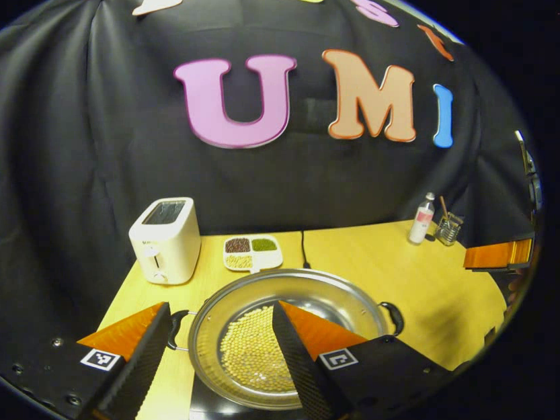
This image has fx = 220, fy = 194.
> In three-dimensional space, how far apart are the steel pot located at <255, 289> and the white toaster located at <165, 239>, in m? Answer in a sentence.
The actual distance between the steel pot located at <255, 289> and the white toaster located at <165, 239> is close to 0.216 m.
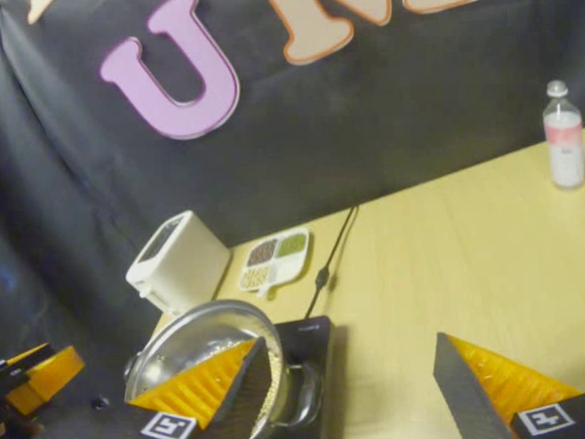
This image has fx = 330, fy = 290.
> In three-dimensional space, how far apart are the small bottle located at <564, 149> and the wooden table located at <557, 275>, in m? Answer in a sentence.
The actual distance between the small bottle located at <564, 149> and the wooden table located at <557, 275> is close to 0.208 m.
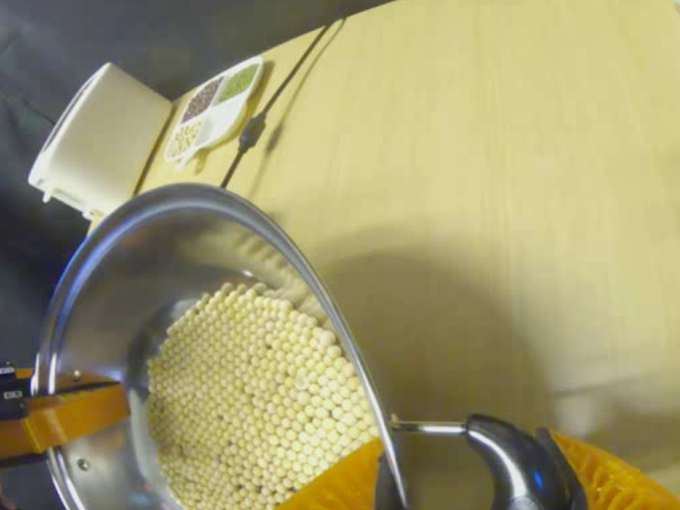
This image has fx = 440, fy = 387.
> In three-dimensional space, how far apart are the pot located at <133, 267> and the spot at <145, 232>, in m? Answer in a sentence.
The actual distance between the pot located at <133, 267> and the spot at <145, 232> is close to 0.038 m.
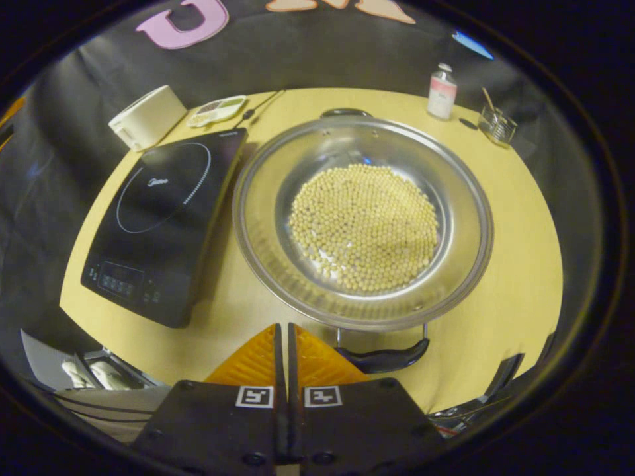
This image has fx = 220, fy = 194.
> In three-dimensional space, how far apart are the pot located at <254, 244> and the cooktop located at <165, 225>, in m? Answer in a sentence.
The actual distance between the pot located at <254, 244> and the cooktop located at <165, 225> is close to 0.134 m.
